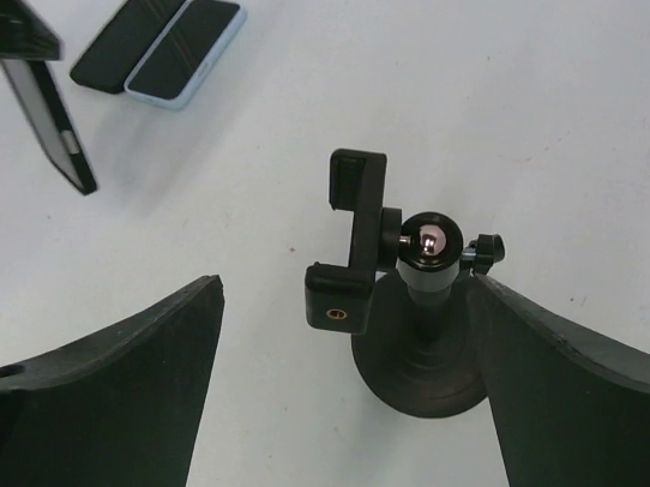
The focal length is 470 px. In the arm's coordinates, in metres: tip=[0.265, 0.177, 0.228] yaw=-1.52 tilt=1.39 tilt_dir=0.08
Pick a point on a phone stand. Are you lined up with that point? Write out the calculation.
Phone stand: pixel (381, 314)
Spot straight below the gripper: (353, 307)
Offset right in the picture ≈ -0.006 m (measured parallel to the ground, though from here the point appears right of the landing spot)
Offset up in the picture ≈ 0.059 m
Picture right, in the arm's axes = (cos(yaw), sin(yaw)) = (cos(-1.52), sin(-1.52)) = (0.051, -0.999)
Picture up, in the arm's axes = (-sin(yaw), cos(yaw)) = (0.999, 0.051)
Move = offset right × picture right + offset up × picture up = -0.006 × (0.051, -0.999) + 0.059 × (0.999, 0.051) = (0.059, 0.009) m
Goal = tip + move = (0.265, 0.177) + (0.059, 0.009) = (0.324, 0.186) m
Distance to move = √(0.059² + 0.009²) = 0.060 m
Lined up (within 0.02 m)? 0.060 ≥ 0.02, so no
